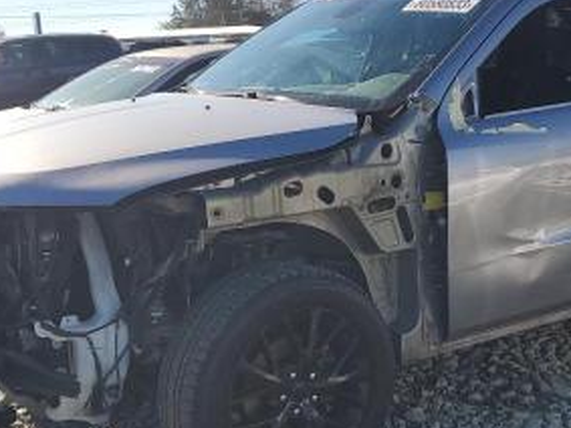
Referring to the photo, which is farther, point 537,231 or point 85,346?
point 537,231

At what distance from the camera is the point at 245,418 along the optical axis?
322 cm

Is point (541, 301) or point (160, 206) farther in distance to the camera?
point (541, 301)

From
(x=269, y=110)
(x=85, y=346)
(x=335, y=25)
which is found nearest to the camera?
(x=85, y=346)

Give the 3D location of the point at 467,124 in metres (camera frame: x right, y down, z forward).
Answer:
(0.67, -0.33, 3.57)

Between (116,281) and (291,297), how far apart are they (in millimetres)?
580

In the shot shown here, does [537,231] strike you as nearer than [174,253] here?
No

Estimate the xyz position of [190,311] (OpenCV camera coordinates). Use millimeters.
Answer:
(-308, 321, 3179)

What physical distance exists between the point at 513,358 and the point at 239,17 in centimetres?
4775

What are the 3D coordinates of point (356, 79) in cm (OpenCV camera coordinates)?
(28, -53, 387)

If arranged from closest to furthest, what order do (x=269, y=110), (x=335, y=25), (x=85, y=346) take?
1. (x=85, y=346)
2. (x=269, y=110)
3. (x=335, y=25)

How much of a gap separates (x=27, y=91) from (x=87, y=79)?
8.05 m

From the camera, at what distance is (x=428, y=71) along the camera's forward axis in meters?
3.62

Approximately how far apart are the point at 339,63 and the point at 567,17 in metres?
0.97

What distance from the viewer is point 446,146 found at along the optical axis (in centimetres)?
350

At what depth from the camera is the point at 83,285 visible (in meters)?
3.20

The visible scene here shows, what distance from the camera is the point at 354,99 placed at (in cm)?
369

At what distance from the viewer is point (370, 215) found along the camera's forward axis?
342cm

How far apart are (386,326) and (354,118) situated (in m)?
0.75

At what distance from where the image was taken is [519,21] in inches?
151

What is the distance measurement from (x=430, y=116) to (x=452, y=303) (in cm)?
71

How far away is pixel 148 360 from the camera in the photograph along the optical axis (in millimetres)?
3277

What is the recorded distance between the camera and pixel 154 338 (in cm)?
326
